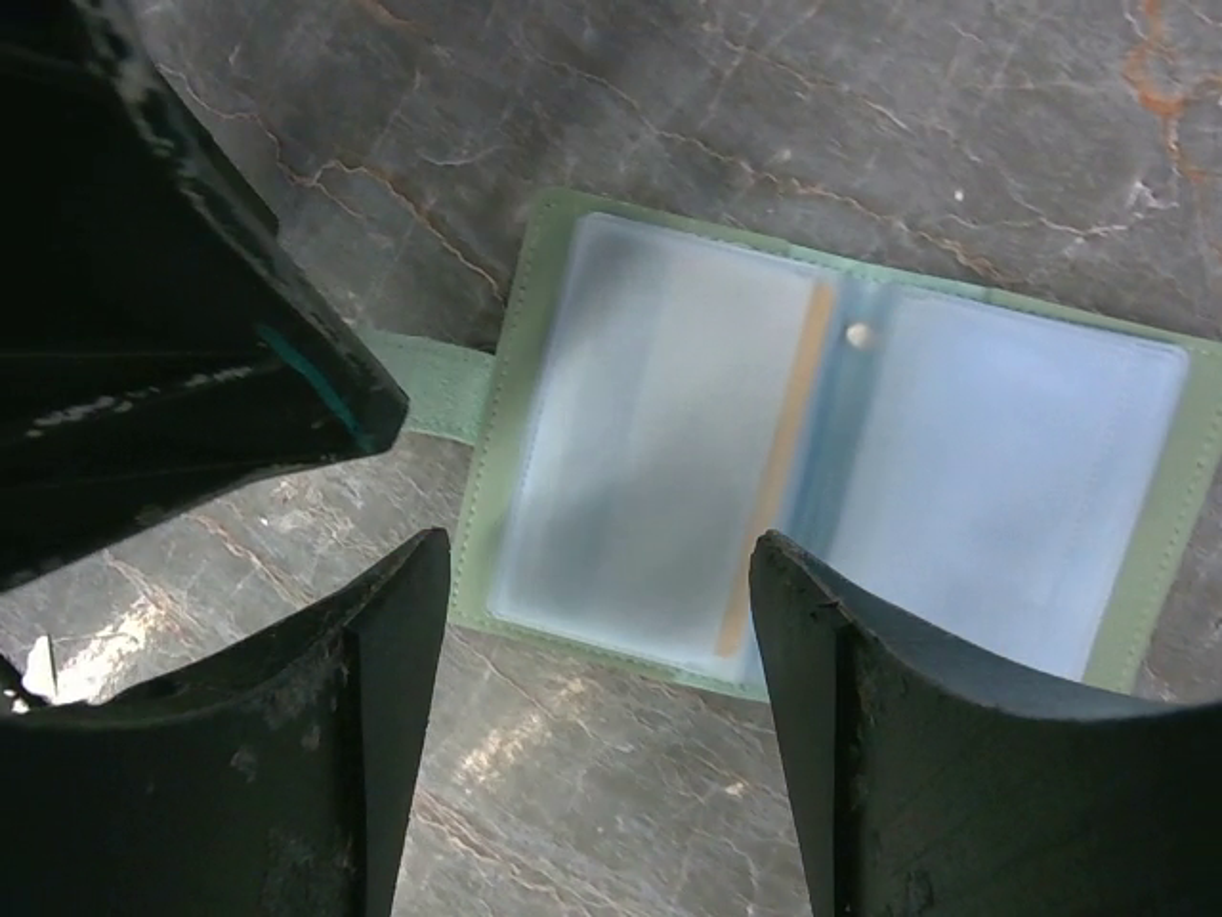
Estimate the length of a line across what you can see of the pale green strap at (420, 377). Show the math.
Real span ≈ 2.1 cm
Edges: (408, 428), (429, 341)
Apparent span = √((429 - 408)² + (428 - 341)²) = 89 px
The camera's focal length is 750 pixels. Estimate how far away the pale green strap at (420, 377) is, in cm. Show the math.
Distance = focal length · real span / apparent span = 750 · 2.1 / 89 = 17.7 cm
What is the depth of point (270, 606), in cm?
18.6
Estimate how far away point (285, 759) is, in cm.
7.3
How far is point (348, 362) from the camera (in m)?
0.115
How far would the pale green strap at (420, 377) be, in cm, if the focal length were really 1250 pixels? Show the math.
Distance = focal length · real span / apparent span = 1250 · 2.1 / 89 = 29.5 cm
